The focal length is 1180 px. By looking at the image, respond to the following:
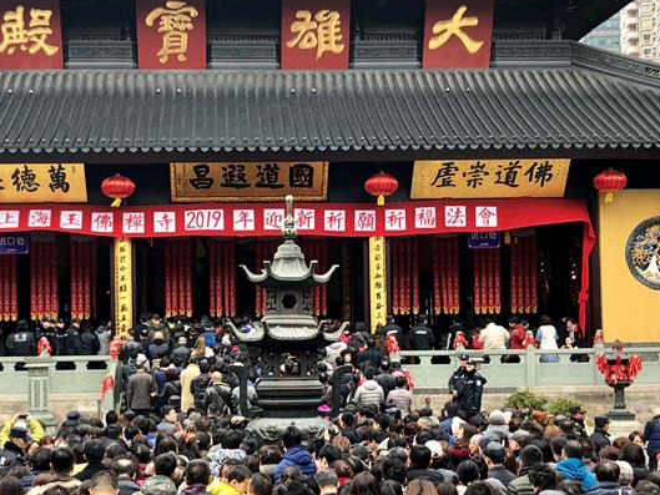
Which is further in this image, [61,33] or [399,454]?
[61,33]

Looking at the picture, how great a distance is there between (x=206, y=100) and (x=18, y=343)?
6.36m

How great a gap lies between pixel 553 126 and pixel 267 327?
1014cm

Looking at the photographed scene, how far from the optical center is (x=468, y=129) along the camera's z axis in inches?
924

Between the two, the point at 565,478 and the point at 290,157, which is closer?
the point at 565,478

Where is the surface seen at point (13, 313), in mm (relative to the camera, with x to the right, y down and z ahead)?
(-7182, 1497, 26473)

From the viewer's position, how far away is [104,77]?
25.2m

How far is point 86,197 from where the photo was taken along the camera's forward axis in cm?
2394

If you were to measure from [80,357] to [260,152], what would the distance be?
555 cm

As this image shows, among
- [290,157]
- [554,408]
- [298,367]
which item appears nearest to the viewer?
[298,367]

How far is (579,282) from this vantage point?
87.0 ft

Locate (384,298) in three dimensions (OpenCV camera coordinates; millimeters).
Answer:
(1112, 1040, 24057)

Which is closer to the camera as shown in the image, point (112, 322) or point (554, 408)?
point (554, 408)

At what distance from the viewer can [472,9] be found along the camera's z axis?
25980mm

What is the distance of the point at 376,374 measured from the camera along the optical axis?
17.6m

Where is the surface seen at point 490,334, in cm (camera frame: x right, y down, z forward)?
(294, 160, 2175)

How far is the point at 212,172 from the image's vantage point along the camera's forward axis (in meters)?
24.2

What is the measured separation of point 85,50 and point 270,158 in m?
5.44

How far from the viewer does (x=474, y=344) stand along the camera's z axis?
899 inches

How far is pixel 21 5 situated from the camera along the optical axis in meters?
25.0

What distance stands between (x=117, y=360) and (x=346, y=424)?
26.2 ft

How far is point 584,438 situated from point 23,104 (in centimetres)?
1609

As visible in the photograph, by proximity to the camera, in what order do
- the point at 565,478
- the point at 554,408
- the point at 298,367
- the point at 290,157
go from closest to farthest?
1. the point at 565,478
2. the point at 298,367
3. the point at 554,408
4. the point at 290,157
